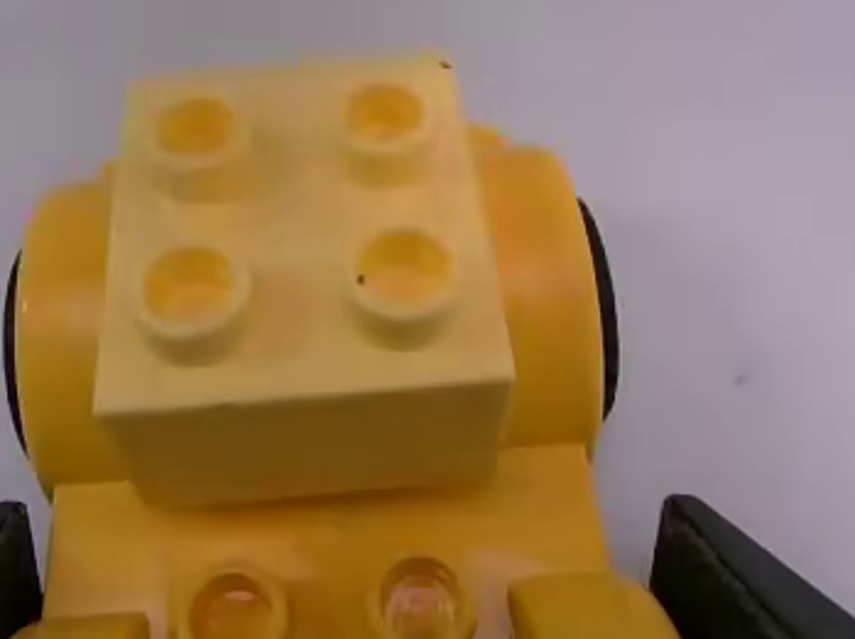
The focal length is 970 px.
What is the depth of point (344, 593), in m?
0.084
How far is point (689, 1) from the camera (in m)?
0.154
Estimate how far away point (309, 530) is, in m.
0.087
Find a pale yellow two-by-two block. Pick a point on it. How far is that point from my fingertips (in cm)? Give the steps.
Where the fingertips would meet: pixel (350, 559), depth ≈ 9.5 cm
Pale yellow two-by-two block: pixel (302, 246), depth ≈ 8.3 cm
Forward = object depth − fingertip depth = 8.3 − 9.5 = -1.2 cm
Right of the fingertips ≈ -0.4 cm
Down from the fingertips ≈ -3.1 cm
Distance = √(forward² + right² + down²) = √((-1.2)² + (-0.4)² + (-3.1)²) = 3.3 cm
